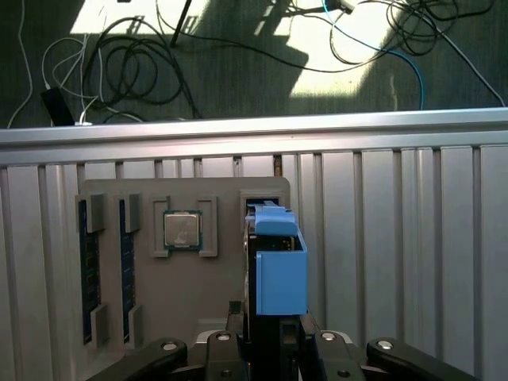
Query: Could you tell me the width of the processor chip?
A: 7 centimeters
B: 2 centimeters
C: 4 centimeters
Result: C: 4 centimeters
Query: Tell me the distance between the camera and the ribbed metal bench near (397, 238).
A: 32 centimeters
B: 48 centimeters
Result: A: 32 centimeters
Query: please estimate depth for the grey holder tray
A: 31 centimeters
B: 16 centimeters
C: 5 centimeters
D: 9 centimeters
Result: A: 31 centimeters
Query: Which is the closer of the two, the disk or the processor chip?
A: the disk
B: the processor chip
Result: A: the disk
